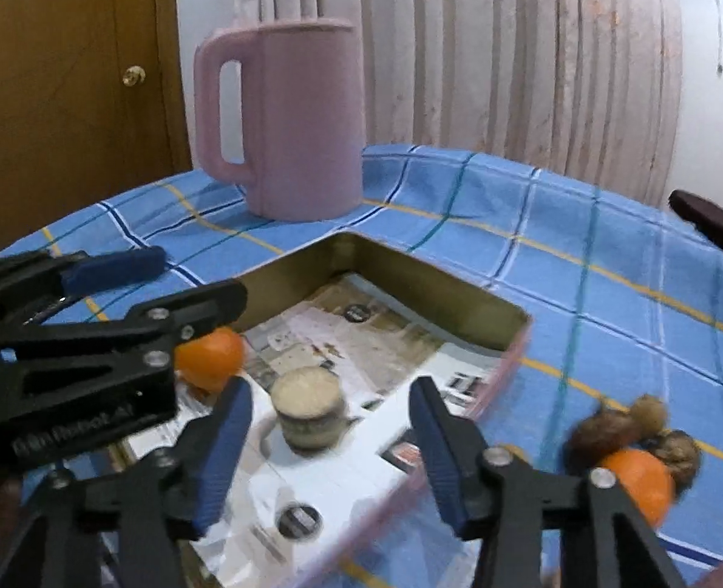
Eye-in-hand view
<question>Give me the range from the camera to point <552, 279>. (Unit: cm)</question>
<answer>about 30.0 cm</answer>
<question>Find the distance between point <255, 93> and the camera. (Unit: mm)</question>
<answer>about 323 mm</answer>
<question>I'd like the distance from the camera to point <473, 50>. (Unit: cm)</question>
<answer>about 98.7 cm</answer>
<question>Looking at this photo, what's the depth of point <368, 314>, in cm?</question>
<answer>about 25.5 cm</answer>
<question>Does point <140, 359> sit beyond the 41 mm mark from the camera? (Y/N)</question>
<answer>Y</answer>
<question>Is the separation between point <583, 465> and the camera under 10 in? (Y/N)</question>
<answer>Y</answer>
